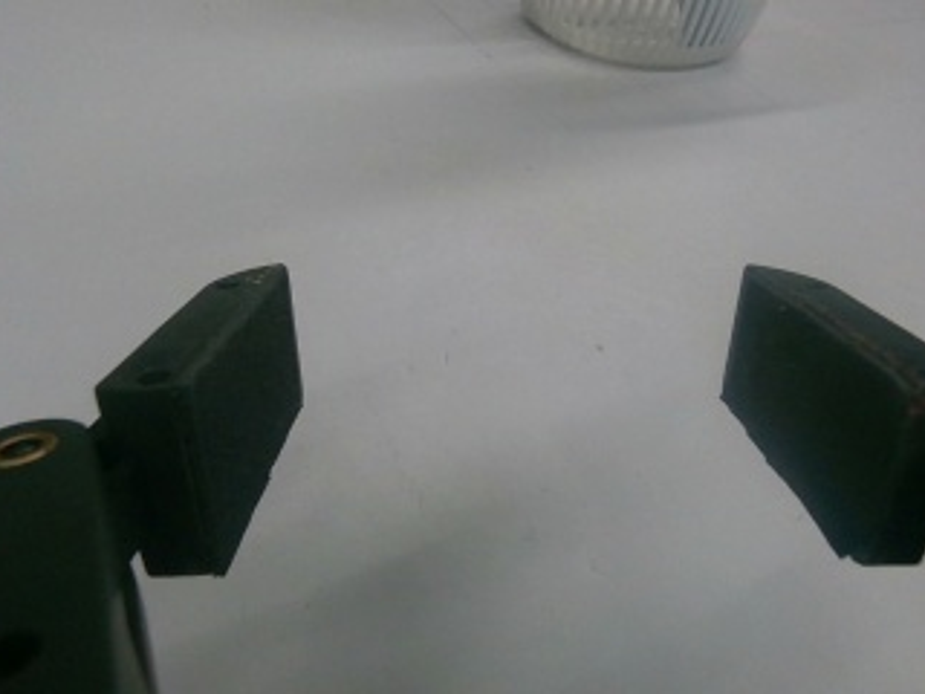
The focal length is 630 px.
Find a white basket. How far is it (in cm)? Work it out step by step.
Location: (637, 33)
Endpoints: (547, 33), (747, 33)
Size in the image = 747 − 547 = 200 px
Physical size ≈ 10.0 cm
Distance from the camera = focal length × physical size / size in the image = 630 × 10.0 / 200 = 31.5 cm
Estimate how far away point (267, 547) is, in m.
0.120
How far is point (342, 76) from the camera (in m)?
0.254
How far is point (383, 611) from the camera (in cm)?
11.6
